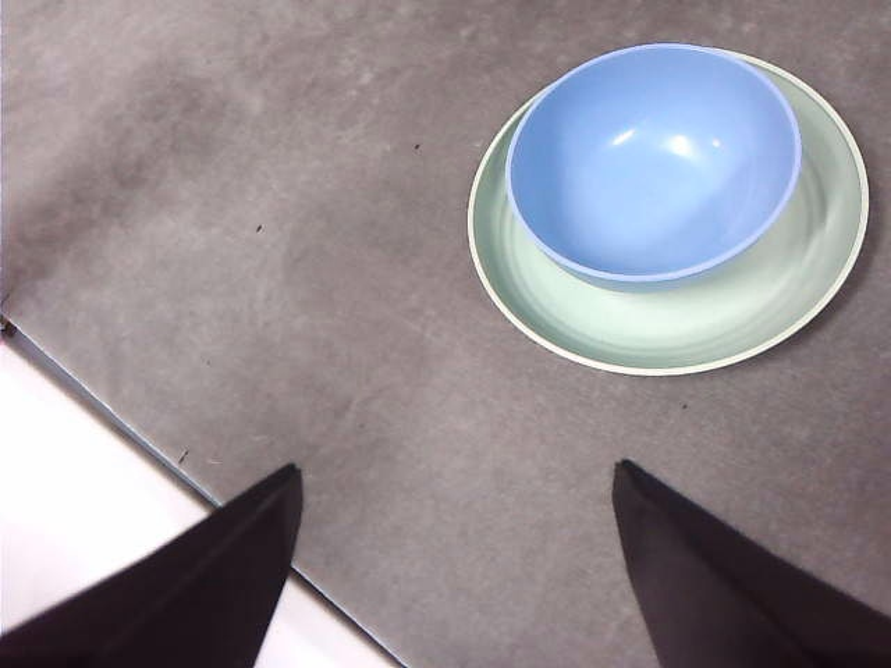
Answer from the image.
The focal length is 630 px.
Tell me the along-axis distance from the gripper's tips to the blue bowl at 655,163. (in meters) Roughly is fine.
0.28 meters
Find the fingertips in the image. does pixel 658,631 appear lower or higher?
lower
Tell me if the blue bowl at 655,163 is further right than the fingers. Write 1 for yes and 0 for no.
1
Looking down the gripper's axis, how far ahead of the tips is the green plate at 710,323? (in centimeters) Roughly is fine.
20 centimeters
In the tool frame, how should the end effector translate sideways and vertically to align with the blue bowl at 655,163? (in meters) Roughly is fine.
right by 0.12 meters / up by 0.03 meters
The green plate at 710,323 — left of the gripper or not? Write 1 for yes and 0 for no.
0
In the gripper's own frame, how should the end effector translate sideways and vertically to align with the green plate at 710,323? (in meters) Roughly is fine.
right by 0.13 meters / down by 0.04 meters
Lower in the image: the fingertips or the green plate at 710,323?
the fingertips
